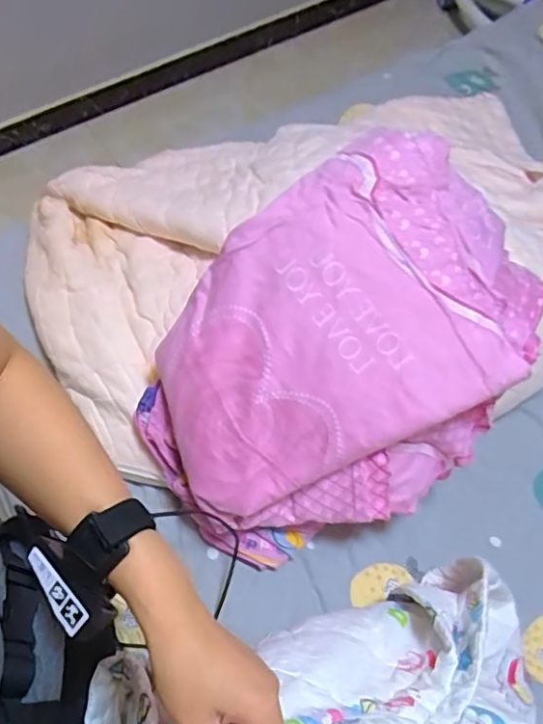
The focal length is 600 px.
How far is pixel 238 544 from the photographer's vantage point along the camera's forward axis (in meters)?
0.80

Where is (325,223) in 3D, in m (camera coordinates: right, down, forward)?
(0.055, -0.148, 0.749)

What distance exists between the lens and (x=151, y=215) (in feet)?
3.47

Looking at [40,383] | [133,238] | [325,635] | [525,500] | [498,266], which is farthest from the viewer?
[133,238]

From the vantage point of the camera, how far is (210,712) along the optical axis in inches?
12.80

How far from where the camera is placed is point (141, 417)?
0.83 meters

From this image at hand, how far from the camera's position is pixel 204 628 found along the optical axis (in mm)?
348

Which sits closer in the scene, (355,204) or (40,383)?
(40,383)

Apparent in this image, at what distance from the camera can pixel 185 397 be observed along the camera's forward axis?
0.77 meters

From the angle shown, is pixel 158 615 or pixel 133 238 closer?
pixel 158 615

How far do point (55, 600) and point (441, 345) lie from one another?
517 millimetres

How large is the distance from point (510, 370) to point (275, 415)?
265mm

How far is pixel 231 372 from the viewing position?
74.9 cm

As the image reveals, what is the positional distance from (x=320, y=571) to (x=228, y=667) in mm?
519

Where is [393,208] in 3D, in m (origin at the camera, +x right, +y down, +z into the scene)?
(0.130, -0.161, 0.750)

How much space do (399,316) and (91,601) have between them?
49.2 centimetres

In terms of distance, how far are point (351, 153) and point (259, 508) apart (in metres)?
0.44

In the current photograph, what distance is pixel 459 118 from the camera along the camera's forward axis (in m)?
1.33

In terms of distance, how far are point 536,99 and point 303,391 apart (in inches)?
41.35

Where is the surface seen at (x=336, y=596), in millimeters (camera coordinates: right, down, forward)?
(89, 333, 819)

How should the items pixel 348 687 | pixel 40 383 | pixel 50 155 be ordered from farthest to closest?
pixel 50 155
pixel 348 687
pixel 40 383

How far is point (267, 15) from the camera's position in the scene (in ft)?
8.00
